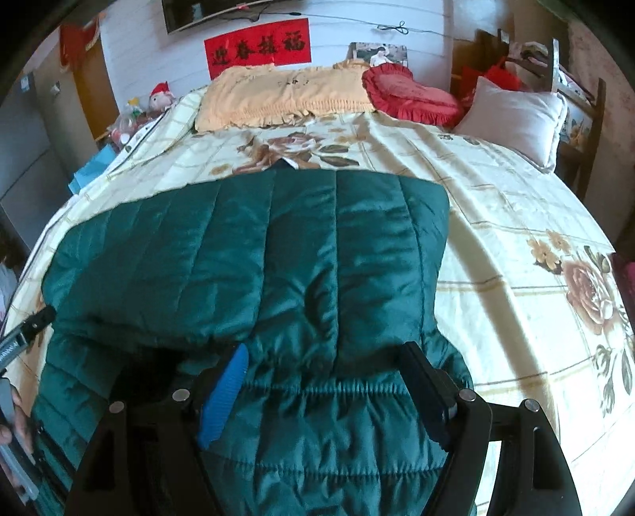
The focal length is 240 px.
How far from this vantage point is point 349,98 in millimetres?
648

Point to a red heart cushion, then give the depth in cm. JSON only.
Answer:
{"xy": [405, 95], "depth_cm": 60.2}

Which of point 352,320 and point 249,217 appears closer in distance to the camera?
point 352,320

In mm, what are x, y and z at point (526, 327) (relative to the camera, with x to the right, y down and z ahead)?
(181, 40, 155)

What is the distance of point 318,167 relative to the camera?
340 millimetres

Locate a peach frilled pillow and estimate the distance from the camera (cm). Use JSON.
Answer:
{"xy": [286, 95], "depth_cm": 66.0}

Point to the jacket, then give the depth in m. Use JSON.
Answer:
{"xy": [258, 254], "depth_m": 0.150}

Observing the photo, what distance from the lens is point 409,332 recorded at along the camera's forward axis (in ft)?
0.415

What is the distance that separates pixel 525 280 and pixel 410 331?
0.187 meters

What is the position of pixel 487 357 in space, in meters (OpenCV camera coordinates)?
(0.134, 0.060, 0.156)

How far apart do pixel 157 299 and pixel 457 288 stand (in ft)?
0.782

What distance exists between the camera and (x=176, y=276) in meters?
0.141

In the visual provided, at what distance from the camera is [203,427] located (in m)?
0.061

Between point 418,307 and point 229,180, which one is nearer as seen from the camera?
point 418,307

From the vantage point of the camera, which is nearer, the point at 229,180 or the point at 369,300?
the point at 369,300

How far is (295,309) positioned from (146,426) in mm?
95

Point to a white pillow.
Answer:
[516,115]

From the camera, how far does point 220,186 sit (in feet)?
0.631

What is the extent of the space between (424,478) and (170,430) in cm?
12.8

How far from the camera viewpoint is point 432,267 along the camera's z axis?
0.152 meters

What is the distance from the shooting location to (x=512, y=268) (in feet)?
0.673
